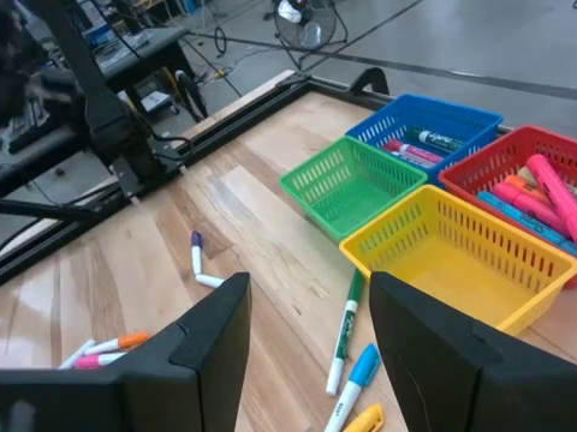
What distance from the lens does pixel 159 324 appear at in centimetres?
45.8

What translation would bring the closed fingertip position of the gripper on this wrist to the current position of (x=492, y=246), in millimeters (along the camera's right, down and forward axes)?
(168, 7, 230)

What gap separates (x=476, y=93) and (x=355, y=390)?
88.02 inches

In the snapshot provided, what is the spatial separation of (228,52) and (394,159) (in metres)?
4.202

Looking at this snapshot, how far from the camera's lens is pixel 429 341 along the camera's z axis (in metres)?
0.073

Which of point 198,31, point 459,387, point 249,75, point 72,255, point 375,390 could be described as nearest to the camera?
point 459,387

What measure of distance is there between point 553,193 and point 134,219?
602 mm

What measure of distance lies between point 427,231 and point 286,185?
0.590ft

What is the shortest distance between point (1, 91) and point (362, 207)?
1.350 feet

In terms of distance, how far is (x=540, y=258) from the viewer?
296mm

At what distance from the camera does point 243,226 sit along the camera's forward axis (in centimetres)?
54.5

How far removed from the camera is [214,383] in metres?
0.067

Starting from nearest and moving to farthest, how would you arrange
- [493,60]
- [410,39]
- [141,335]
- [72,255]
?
[141,335] → [72,255] → [493,60] → [410,39]

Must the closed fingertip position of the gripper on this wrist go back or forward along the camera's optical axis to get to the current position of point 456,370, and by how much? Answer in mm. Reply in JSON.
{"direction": "back", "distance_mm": 44}

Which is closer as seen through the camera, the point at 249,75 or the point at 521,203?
the point at 521,203

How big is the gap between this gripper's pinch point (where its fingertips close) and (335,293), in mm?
303

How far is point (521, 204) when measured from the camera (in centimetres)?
37.8

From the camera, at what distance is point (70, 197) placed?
0.878 m

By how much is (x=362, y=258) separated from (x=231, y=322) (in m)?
0.317

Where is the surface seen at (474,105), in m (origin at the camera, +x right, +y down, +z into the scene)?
(0.973, -0.584, 2.080)

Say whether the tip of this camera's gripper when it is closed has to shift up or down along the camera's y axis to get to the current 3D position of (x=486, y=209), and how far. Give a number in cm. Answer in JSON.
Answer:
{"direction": "up", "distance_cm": 2.5}

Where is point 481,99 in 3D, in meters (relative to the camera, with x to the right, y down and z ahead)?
(1.019, -0.620, 2.097)

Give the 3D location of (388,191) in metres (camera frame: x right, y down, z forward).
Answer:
(0.119, -0.029, 0.472)

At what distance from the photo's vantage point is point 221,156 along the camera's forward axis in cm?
73.3

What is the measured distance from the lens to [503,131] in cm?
43.7

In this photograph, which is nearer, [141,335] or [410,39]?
[141,335]

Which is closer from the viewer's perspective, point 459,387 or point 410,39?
point 459,387
